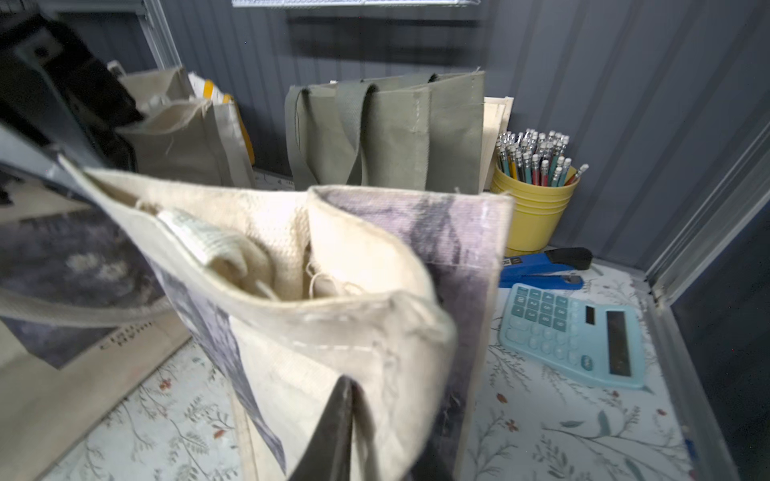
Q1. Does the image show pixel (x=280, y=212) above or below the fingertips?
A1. above

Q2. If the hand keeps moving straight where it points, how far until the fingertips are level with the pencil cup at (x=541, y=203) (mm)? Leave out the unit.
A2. 307

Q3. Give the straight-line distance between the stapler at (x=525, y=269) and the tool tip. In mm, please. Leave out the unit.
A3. 411

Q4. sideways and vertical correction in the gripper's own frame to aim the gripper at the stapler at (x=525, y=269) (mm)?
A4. 239 to the right, then 148 down

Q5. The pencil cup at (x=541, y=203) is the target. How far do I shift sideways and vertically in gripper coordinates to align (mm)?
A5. 240 to the right, then 46 down

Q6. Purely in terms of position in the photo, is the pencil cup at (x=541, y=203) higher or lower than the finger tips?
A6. higher

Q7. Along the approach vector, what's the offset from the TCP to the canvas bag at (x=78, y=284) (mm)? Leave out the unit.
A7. 131

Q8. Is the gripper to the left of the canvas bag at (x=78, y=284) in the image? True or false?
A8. false

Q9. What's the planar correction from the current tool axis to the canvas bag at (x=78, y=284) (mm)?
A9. 264 to the left, then 55 down

